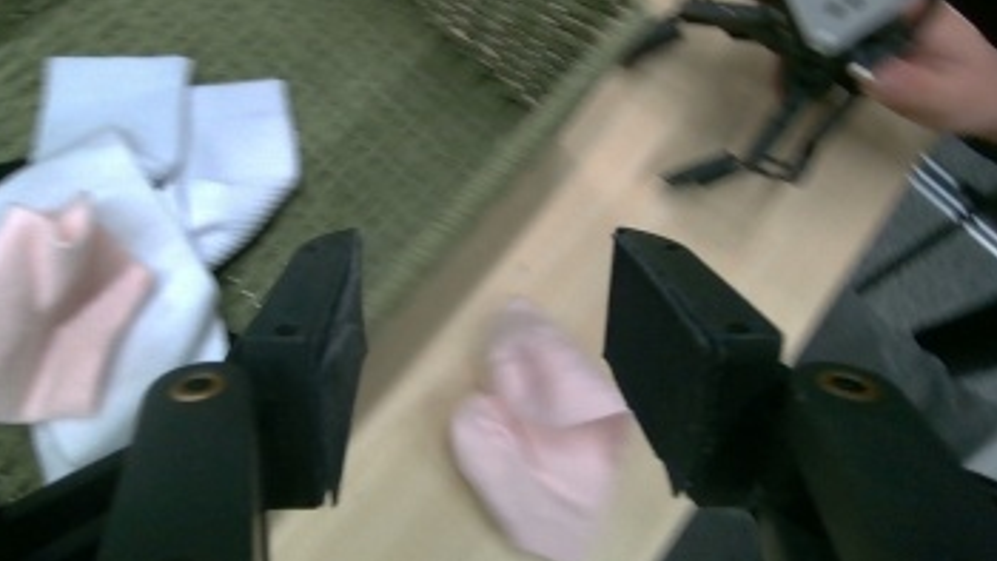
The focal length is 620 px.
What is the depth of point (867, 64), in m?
0.29
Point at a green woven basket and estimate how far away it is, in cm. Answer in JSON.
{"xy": [442, 38], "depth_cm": 36.5}
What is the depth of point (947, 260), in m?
1.16
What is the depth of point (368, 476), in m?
0.29
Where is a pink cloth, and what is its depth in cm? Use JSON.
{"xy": [542, 428], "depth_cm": 31.4}
